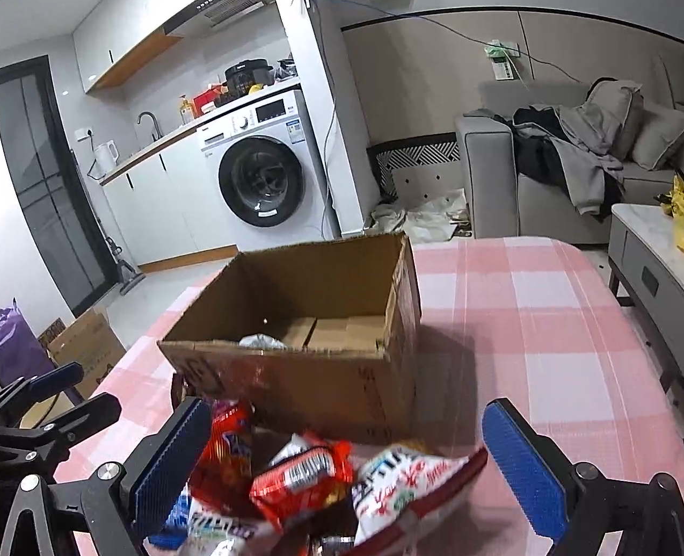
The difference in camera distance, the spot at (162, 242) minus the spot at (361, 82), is 1.7 ft.
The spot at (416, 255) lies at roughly 1.7 ft from the camera.
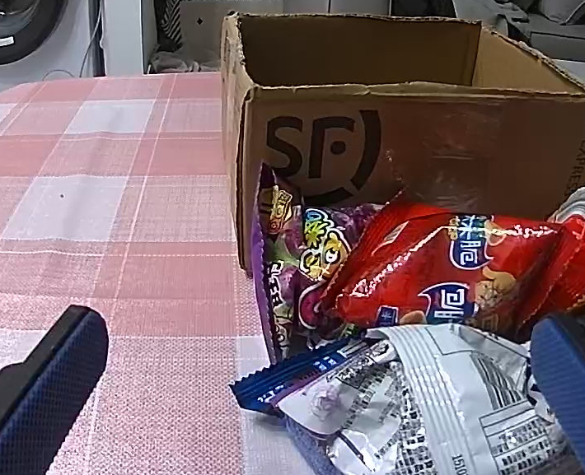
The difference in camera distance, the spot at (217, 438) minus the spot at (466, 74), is -0.7 ft.
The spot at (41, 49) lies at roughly 5.4 ft from the camera.
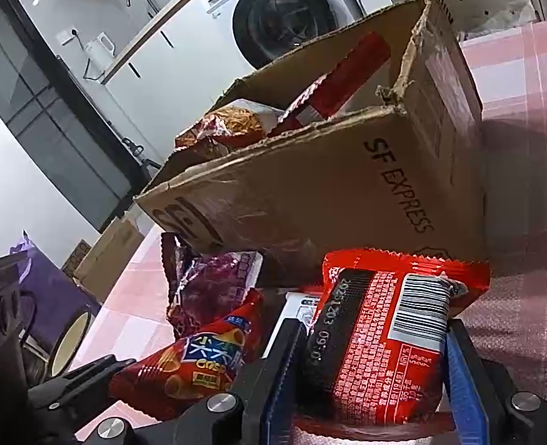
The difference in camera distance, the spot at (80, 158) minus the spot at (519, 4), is 3.8 ft.
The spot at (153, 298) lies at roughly 1.4 ft from the camera.
